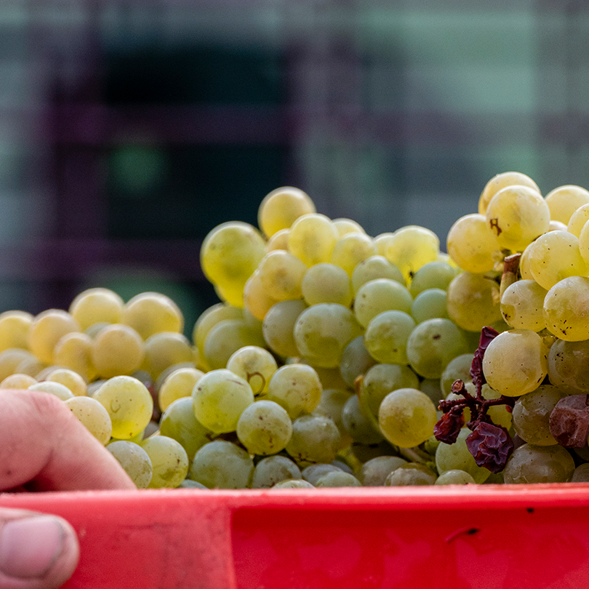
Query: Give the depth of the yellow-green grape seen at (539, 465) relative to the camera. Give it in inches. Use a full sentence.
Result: The estimated depth of the yellow-green grape seen at (539, 465) from the camera is 9.8 inches.
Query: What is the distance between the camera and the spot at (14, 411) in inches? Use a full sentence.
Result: The distance from the camera to the spot at (14, 411) is 8.3 inches.
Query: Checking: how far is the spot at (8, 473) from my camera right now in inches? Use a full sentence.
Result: The spot at (8, 473) sits 8.2 inches from the camera.
